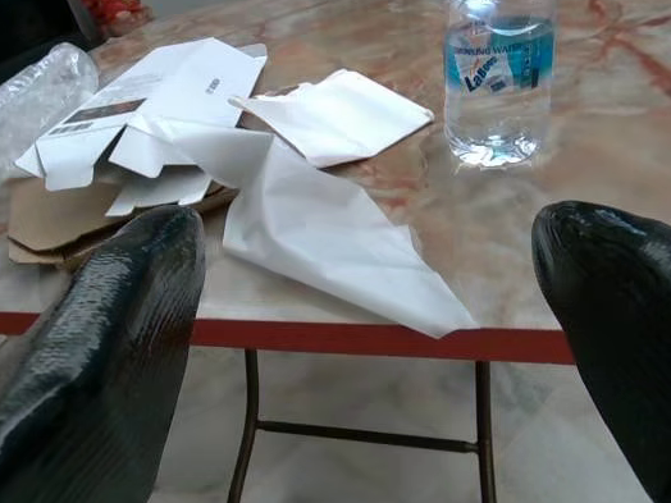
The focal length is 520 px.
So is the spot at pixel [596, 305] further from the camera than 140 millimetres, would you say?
nope
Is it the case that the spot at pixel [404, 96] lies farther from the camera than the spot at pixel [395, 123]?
yep
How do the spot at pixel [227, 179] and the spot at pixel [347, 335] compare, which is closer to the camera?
The spot at pixel [347, 335] is closest.
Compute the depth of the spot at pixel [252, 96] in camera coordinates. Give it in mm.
455 millimetres.
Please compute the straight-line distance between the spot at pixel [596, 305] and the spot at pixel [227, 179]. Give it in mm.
Estimated: 235 millimetres.
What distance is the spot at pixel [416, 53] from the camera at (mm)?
I'd estimate 464 millimetres.
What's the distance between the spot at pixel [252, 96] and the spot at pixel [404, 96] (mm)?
It comes to 142 millimetres.
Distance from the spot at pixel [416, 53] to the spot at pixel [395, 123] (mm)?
Just about 163 millimetres.
